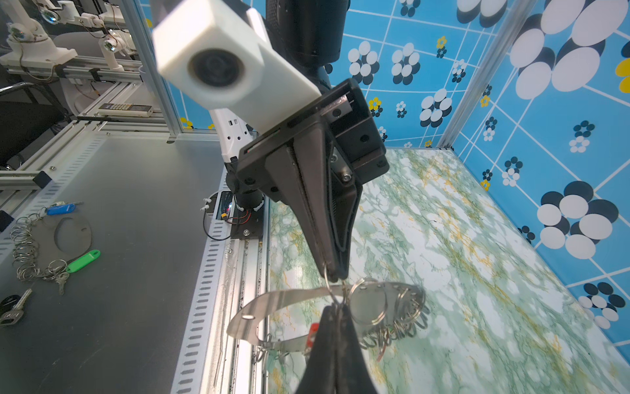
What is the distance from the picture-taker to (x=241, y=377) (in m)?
0.345

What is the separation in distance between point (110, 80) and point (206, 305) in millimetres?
991

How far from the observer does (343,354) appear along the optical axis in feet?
0.216

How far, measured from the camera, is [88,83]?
863mm

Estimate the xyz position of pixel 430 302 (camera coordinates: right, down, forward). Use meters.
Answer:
(0.206, 0.222, 0.468)

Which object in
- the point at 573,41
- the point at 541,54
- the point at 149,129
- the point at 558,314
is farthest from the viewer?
the point at 149,129

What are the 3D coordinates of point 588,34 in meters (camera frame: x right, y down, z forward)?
(0.611, -0.352, 0.526)

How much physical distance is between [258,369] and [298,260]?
0.188 meters

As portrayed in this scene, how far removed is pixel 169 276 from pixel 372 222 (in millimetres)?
459

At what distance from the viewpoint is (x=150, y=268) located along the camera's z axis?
16.93 inches

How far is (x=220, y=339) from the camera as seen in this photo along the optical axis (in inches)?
14.69

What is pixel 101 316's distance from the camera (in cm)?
36.9

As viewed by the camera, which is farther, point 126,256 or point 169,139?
point 169,139

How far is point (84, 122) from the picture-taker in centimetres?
67.7

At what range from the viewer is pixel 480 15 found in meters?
0.655

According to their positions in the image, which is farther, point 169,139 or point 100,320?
point 169,139

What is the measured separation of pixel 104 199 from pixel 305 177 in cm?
64.2

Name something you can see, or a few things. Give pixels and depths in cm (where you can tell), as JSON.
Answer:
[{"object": "green tag", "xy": [84, 261], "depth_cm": 41.4}, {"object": "plate", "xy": [283, 296]}, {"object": "blue tag", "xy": [61, 208]}]
